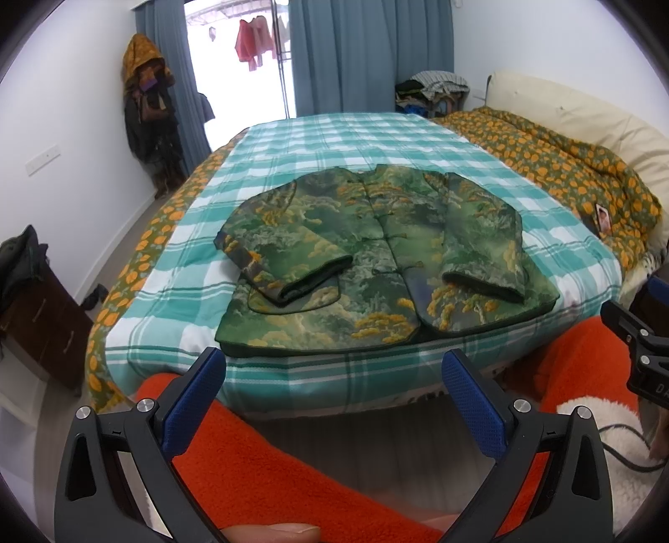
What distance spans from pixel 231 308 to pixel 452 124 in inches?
69.23

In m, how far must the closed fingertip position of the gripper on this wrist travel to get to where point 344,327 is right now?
0.198

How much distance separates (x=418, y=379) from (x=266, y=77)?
3607 millimetres

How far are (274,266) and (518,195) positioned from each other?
31.77 inches

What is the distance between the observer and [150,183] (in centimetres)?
205.3

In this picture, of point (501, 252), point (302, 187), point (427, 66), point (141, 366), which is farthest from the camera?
point (427, 66)

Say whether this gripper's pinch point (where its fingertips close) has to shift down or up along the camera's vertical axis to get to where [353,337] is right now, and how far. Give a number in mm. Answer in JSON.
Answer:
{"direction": "down", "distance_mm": 39}

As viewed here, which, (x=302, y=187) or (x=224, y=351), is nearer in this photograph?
(x=224, y=351)

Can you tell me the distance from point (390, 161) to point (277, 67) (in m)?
2.273

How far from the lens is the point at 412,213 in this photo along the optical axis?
0.545 metres

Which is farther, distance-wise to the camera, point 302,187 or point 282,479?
point 302,187

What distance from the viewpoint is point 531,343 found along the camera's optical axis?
372mm

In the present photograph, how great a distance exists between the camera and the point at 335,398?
12.94 inches

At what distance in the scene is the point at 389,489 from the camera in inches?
20.39

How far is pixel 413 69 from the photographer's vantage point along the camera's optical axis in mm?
1974

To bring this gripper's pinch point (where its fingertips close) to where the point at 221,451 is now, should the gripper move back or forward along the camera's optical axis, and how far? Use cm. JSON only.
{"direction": "forward", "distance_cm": 7.8}

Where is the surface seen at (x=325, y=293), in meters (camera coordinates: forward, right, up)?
(0.368, -0.012, -0.022)

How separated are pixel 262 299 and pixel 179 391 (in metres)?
0.305

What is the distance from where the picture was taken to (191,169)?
231.6cm

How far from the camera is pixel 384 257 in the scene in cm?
42.4

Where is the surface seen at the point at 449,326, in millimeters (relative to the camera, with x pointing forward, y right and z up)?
(306, 149, -62)

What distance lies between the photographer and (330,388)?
0.319 m

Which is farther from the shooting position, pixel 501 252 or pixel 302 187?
pixel 302 187

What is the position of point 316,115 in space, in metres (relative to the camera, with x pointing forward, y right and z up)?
(1.617, -0.128, 1.195)

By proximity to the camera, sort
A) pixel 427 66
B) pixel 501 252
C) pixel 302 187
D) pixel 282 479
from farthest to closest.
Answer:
pixel 427 66 → pixel 302 187 → pixel 501 252 → pixel 282 479

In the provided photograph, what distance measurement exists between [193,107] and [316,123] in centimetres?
162.7

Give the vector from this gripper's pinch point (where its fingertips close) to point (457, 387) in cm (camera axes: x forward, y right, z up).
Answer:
(-4.0, 5.1, -1.0)
